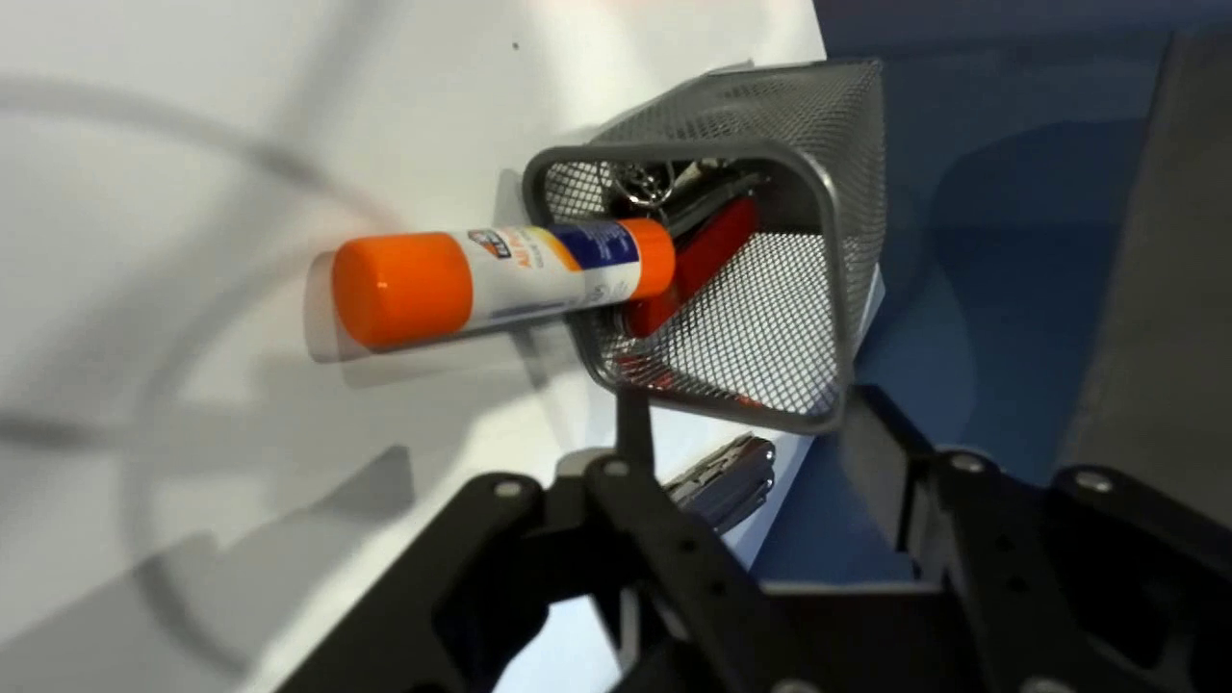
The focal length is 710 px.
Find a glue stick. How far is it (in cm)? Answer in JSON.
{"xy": [425, 285], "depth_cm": 16.2}
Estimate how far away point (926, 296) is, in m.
0.52
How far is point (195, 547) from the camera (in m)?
0.17
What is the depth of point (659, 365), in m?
0.25
